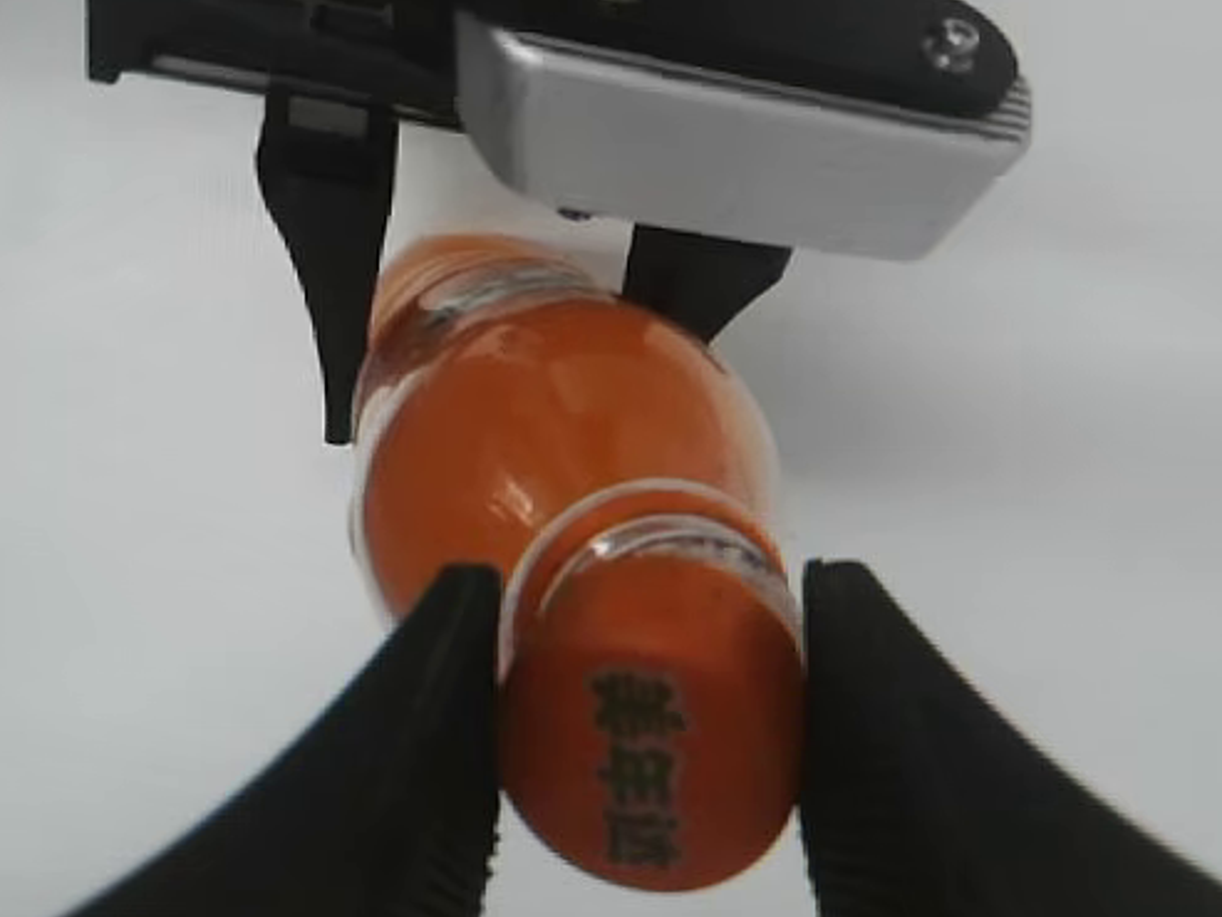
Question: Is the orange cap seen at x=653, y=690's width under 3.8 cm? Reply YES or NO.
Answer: YES

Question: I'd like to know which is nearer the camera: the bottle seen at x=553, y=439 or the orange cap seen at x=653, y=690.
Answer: the orange cap

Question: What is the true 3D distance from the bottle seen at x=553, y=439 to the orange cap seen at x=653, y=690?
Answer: about 54 mm

